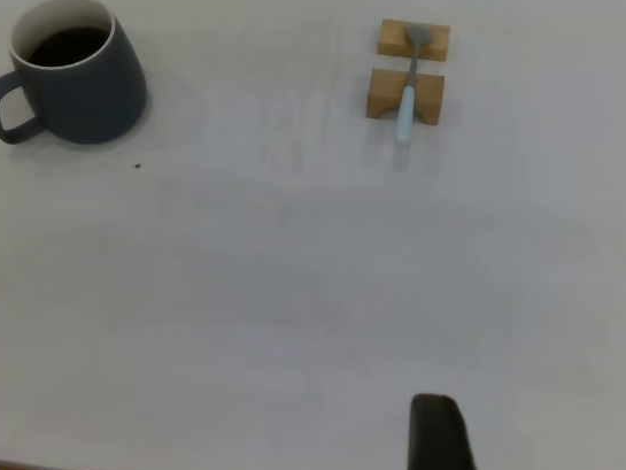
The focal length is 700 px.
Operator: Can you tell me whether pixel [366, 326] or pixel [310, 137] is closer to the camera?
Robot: pixel [366, 326]
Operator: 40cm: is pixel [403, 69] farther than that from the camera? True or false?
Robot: true
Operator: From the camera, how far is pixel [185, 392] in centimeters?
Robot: 47.3
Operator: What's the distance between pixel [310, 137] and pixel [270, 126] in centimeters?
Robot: 3.5
